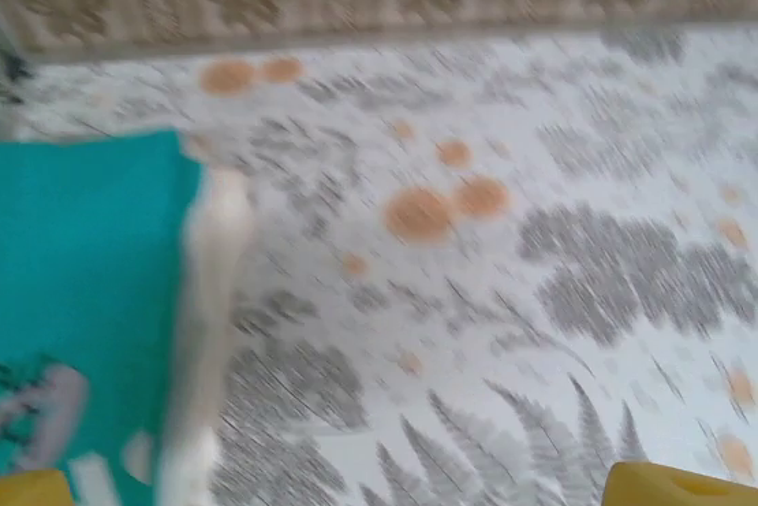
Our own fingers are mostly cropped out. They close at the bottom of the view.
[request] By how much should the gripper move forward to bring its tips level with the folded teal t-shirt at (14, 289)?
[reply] About 5.1 inches.
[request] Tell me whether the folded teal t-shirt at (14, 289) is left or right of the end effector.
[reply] Left.
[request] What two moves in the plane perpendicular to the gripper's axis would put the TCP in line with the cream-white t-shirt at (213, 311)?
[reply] Left 2.4 inches; down 2.1 inches.
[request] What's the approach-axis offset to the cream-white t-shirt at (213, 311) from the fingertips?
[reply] About 6.8 inches.
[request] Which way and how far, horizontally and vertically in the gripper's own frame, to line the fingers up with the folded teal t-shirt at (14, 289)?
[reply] Left 5.2 inches; down 0.9 inches.
